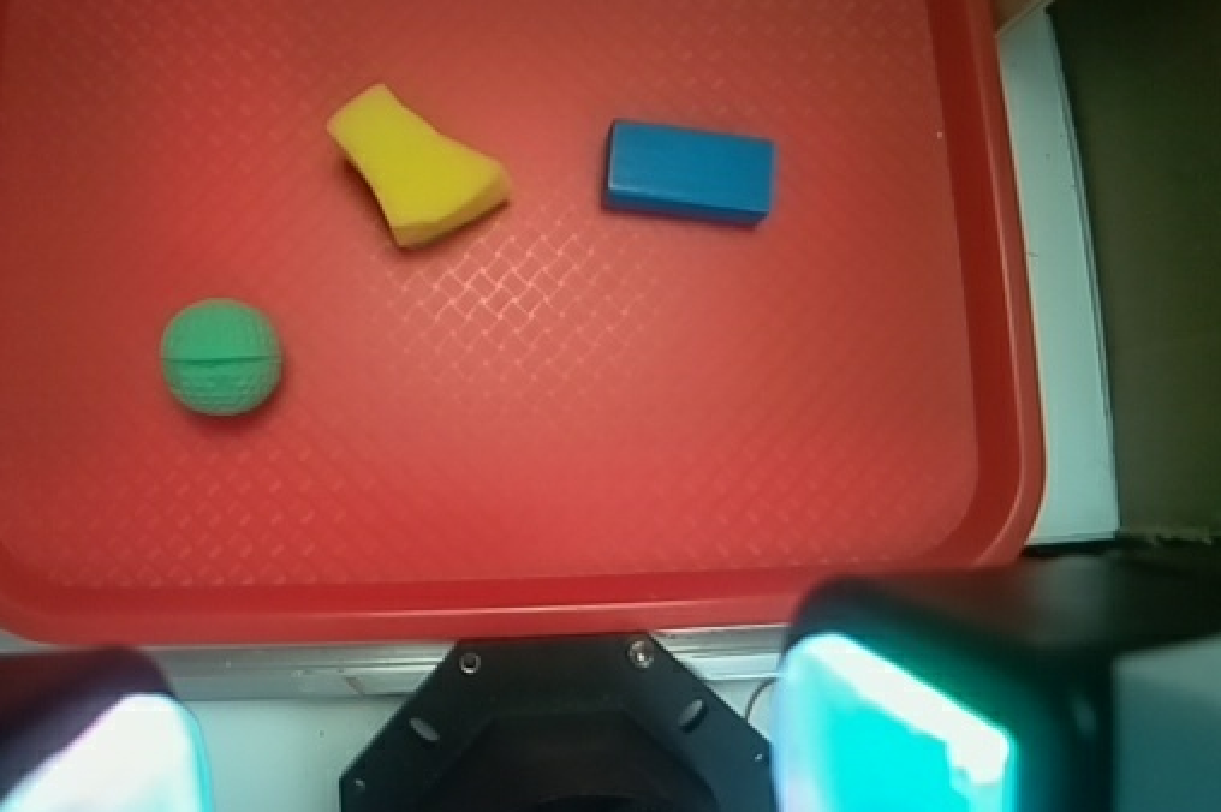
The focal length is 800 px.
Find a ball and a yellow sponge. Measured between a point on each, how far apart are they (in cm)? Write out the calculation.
Ball: pixel (222, 359), depth ≈ 24.8 cm
Yellow sponge: pixel (414, 164), depth ≈ 26.1 cm
Gap across the image ≈ 8.8 cm
Depth gap = 26.1 - 24.8 = 1.3 cm
Straight-line distance = √(gap across the image² + depth gap²) = √(8.8² + 1.3²) = 8.9 cm
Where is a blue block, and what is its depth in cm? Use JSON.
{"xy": [688, 171], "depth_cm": 28.0}
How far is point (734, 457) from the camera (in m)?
0.282
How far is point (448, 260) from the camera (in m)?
0.286
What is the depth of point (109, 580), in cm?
27.3
